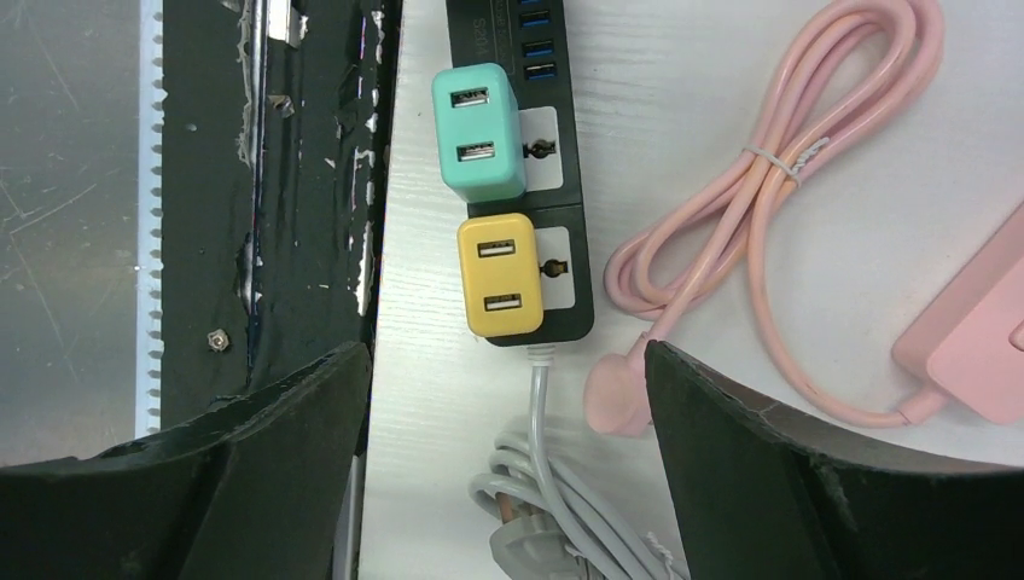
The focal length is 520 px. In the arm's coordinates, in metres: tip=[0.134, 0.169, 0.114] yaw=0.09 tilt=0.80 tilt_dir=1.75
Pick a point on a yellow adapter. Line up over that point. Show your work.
Yellow adapter: pixel (499, 260)
Spot straight below the gripper: (512, 335)
Offset right in the picture ~ -0.004 m
Offset up in the picture ~ 0.025 m
Picture right, in the arm's axes = (cos(yaw), sin(yaw)) = (cos(0.09), sin(0.09)) = (0.996, 0.090)
Picture up, in the arm's axes = (-sin(yaw), cos(yaw)) = (-0.090, 0.996)
Move = offset right * picture right + offset up * picture up = -0.004 * (0.996, 0.090) + 0.025 * (-0.090, 0.996) = (-0.006, 0.025) m
Goal = tip + move = (0.134, 0.169) + (-0.006, 0.025) = (0.128, 0.194) m
Length of the move = sqrt((-0.006)**2 + 0.025**2) = 0.026 m
Already lined up (within 0.02 m)? 0.026 >= 0.02, so no
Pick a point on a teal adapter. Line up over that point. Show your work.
Teal adapter: pixel (475, 97)
Spot straight below the gripper: (512, 335)
Offset right in the picture ~ -0.012 m
Offset up in the picture ~ 0.079 m
Picture right, in the arm's axes = (cos(yaw), sin(yaw)) = (cos(0.09), sin(0.09)) = (0.996, 0.090)
Picture up, in the arm's axes = (-sin(yaw), cos(yaw)) = (-0.090, 0.996)
Move = offset right * picture right + offset up * picture up = -0.012 * (0.996, 0.090) + 0.079 * (-0.090, 0.996) = (-0.019, 0.078) m
Goal = tip + move = (0.134, 0.169) + (-0.019, 0.078) = (0.115, 0.247) m
Length of the move = sqrt((-0.019)**2 + 0.078**2) = 0.080 m
Already lined up (within 0.02 m)? 0.080 >= 0.02, so no
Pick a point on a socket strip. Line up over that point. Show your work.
Socket strip: pixel (506, 33)
Spot straight below the gripper: (512, 335)
Offset right in the picture ~ -0.007 m
Offset up in the picture ~ 0.117 m
Picture right, in the arm's axes = (cos(yaw), sin(yaw)) = (cos(0.09), sin(0.09)) = (0.996, 0.090)
Picture up, in the arm's axes = (-sin(yaw), cos(yaw)) = (-0.090, 0.996)
Move = offset right * picture right + offset up * picture up = -0.007 * (0.996, 0.090) + 0.117 * (-0.090, 0.996) = (-0.018, 0.116) m
Goal = tip + move = (0.134, 0.169) + (-0.018, 0.116) = (0.116, 0.285) m
Length of the move = sqrt((-0.018)**2 + 0.116**2) = 0.117 m
Already lined up (within 0.02 m)? 0.117 >= 0.02, so no
